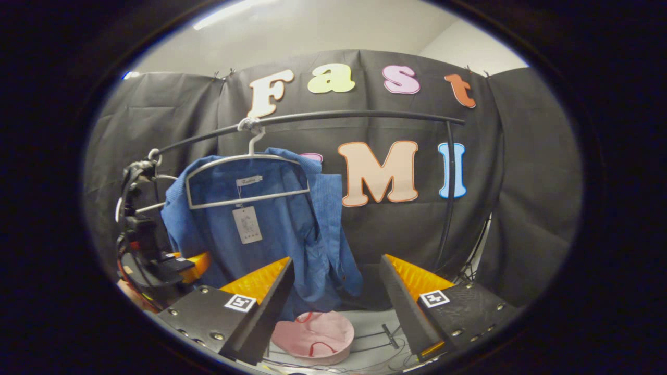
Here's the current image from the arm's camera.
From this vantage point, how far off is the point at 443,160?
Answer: That's 25.0 in.
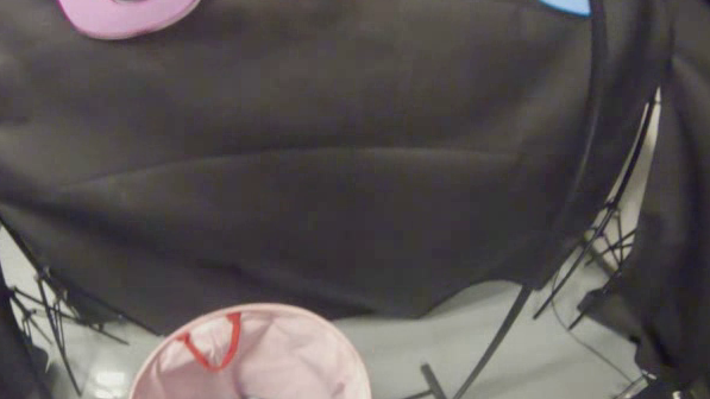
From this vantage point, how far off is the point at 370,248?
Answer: That's 33.7 in.
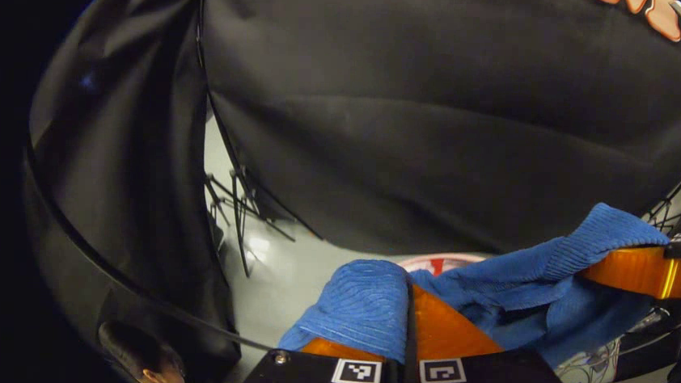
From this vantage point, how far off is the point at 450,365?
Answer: That's 2.4 in.
